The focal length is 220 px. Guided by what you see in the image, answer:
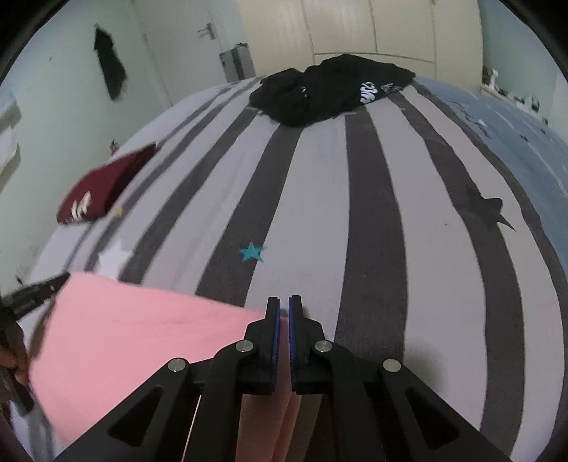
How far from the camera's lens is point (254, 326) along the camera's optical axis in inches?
3.70

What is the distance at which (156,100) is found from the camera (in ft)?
5.477

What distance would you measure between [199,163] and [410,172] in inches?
10.42

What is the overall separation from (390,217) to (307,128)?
198mm

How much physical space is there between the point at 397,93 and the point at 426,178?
0.351m

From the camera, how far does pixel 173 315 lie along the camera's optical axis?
135 mm

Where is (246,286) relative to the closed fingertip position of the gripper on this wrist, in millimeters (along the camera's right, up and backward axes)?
(-26, 11, -15)

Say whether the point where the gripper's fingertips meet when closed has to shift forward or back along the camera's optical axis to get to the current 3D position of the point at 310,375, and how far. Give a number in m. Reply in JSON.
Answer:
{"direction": "back", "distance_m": 0.062}

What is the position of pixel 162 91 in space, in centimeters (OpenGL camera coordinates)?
(-131.8, 169.5, -165.7)

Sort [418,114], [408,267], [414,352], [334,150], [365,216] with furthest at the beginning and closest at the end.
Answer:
[418,114], [334,150], [365,216], [408,267], [414,352]

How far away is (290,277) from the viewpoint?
142 mm

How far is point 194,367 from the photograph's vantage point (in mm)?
69

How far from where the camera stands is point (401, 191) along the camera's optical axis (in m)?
0.170

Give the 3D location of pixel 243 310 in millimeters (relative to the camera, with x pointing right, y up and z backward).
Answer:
(-25, -38, -130)

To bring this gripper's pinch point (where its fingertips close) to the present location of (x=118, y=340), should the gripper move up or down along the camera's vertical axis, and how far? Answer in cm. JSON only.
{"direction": "down", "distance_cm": 3.7}

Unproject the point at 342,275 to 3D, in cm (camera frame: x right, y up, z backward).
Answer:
(3.7, -1.8, -13.5)

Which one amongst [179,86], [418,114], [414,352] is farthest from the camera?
[179,86]

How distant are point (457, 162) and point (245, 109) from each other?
0.402 m

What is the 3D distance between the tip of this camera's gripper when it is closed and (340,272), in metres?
0.042

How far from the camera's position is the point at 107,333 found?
0.129 m

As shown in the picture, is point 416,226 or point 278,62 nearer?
point 416,226

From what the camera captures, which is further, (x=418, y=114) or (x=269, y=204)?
(x=418, y=114)

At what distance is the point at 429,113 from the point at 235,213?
1.232 ft

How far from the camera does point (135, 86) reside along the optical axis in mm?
1357

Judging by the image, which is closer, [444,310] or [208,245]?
[444,310]

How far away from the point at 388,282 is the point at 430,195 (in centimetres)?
10.1

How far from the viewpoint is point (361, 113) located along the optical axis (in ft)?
0.954
